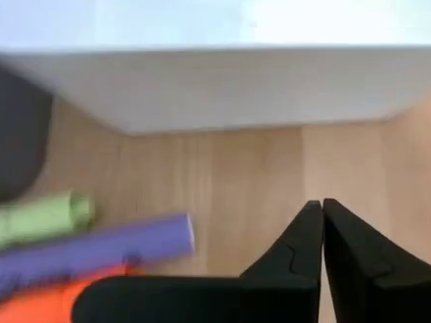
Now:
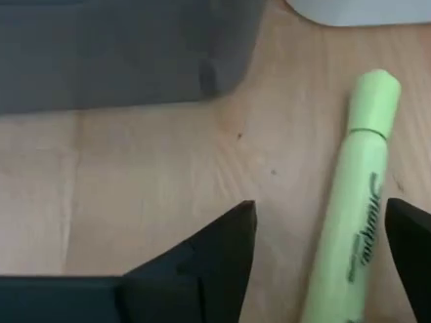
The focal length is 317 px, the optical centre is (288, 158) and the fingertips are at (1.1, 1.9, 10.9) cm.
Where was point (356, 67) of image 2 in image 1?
[142, 174]
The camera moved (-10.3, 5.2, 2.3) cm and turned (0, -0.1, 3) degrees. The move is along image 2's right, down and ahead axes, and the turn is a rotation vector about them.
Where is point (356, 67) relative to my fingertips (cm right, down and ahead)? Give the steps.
In image 1: (142, 174)
Lens distortion: small
With the camera's turn undone = (142, 174) rotated by (0, 0.1, -3) degrees = (144, 182)
Parallax in x = 144 - 356 = -212 px
Pixels from centre = 144 - 288 = -144 px
Depth = (focal length · move right - pixels from centre · move ahead) / parallax = (317 · (-10.3) - (-144) · 2.3) / (-212) = (-3265.1 - (-331.2)) / (-212) = -2933.9 / (-212) = 13.8 cm
Right of the camera = (x - centre x) · depth / focal length = (356 - 288) · 13.8 / 317 = 3.0 cm
Down from the camera = (y - centre y) · depth / focal length = (67 - 158) · 13.8 / 317 = -4.0 cm
From the fingertips = (right, down, depth) - fingertips = (3.0, -4.0, 13.8) - (1.1, 1.9, 10.9) = (1.9, -5.9, 2.9) cm
Between the fingers? no
